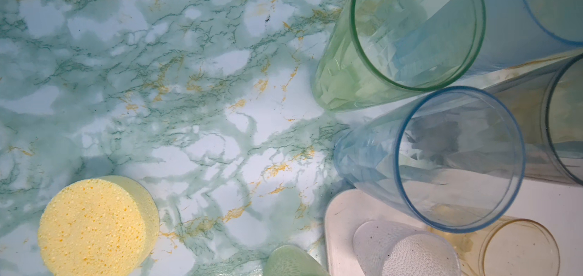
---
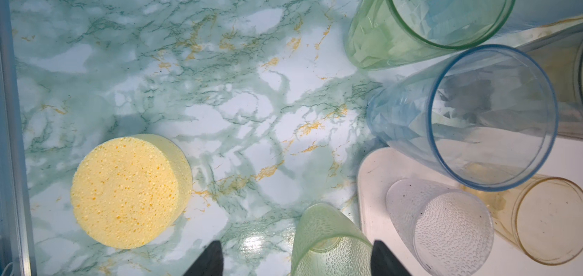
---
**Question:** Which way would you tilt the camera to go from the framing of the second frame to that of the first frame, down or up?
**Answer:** up

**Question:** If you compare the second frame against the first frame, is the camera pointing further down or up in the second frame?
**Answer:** down

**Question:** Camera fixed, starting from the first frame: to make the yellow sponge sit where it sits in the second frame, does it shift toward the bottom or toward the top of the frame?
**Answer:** toward the top

